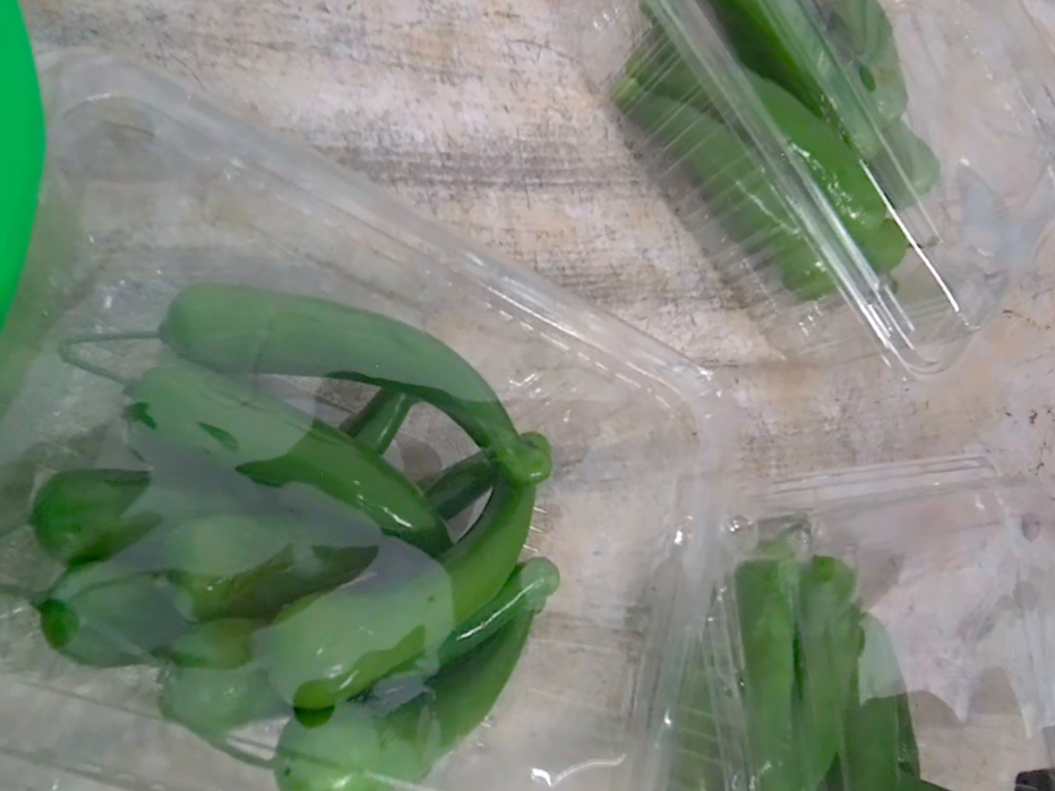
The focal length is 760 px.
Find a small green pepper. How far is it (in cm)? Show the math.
Position in the image: (203, 411)
Opposite edges: (137, 381), (442, 521)
Size in the image = √((442 - 137)² + (521 - 381)²) = 336 px
Real size ≈ 7.5 cm
Distance = focal length × real size / size in the image = 760 × 7.5 / 336 = 17.0 cm
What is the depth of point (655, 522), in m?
0.259
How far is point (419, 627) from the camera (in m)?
0.164
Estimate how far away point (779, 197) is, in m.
0.237
